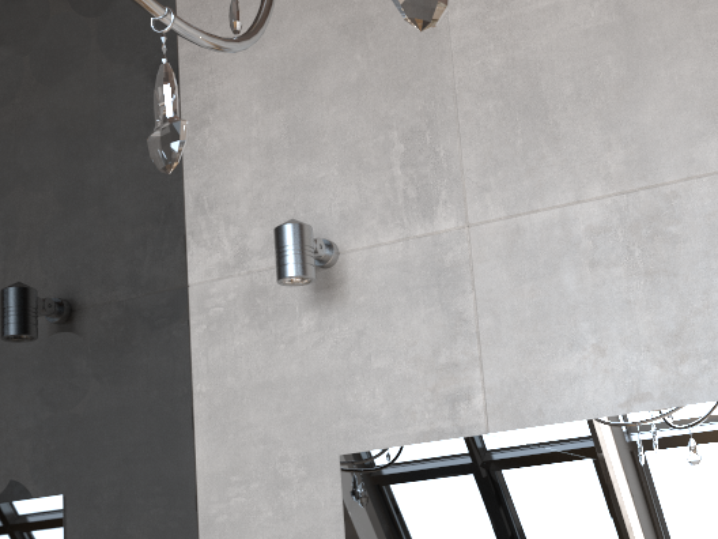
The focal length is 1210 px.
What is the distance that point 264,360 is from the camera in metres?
3.31

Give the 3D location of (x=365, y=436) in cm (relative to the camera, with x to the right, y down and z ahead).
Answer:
(2, 43, 312)

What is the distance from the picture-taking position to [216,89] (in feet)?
11.7

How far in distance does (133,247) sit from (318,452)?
743mm

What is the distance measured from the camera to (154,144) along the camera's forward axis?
1316 millimetres

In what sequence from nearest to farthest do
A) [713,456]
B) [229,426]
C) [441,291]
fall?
[713,456]
[441,291]
[229,426]

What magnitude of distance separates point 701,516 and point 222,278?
1482mm

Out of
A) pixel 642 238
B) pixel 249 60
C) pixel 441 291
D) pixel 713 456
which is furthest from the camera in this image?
pixel 249 60

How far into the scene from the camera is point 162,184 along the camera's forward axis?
11.4 ft

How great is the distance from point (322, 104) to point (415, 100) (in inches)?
11.2

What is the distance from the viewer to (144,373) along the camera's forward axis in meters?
3.22

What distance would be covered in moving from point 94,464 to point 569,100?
149cm

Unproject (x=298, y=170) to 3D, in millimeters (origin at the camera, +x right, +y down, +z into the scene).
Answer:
(-166, -273, 3383)

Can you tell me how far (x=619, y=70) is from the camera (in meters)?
3.00

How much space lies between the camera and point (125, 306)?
3203mm

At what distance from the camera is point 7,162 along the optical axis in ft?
9.54

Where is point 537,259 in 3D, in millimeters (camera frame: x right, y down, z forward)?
(448, -26, 3000)

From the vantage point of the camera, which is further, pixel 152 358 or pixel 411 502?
pixel 152 358

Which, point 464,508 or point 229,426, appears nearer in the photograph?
point 464,508

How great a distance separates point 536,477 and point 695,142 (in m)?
0.89

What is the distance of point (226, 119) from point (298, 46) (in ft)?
0.97

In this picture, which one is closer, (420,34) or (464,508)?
(464,508)

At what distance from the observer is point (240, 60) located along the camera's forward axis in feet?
11.7
